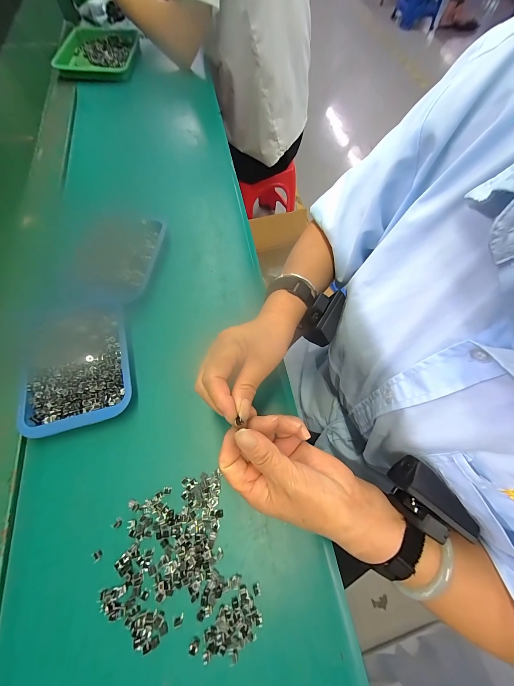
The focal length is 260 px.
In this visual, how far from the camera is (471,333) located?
165 millimetres

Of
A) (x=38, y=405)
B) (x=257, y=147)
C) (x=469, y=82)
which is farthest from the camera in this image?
(x=257, y=147)

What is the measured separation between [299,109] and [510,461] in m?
1.03

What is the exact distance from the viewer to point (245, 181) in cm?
102.3

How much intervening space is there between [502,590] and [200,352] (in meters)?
0.36

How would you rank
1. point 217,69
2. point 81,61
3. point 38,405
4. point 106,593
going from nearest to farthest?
point 106,593 → point 38,405 → point 81,61 → point 217,69

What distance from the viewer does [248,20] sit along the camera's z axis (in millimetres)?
571

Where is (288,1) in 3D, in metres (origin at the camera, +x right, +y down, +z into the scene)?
(0.071, -0.775, 0.578)

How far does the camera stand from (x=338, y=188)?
1.019 feet

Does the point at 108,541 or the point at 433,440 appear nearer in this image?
the point at 433,440

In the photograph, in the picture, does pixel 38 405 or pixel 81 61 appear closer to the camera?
pixel 38 405

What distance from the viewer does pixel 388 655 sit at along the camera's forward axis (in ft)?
2.40

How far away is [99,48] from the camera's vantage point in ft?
2.07

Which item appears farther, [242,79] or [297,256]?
[242,79]

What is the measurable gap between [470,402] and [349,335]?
5.28 inches

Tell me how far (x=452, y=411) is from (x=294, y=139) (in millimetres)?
990

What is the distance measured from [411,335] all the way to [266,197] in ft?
4.75

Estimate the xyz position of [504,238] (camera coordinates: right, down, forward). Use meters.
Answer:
(0.125, -0.053, 0.129)

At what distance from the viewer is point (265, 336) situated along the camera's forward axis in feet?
0.80

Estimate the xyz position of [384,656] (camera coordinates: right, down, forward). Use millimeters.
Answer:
(365, 896, 730)

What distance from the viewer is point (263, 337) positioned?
0.795ft

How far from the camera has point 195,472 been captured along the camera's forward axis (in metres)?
0.28

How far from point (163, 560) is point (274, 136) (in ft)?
3.28
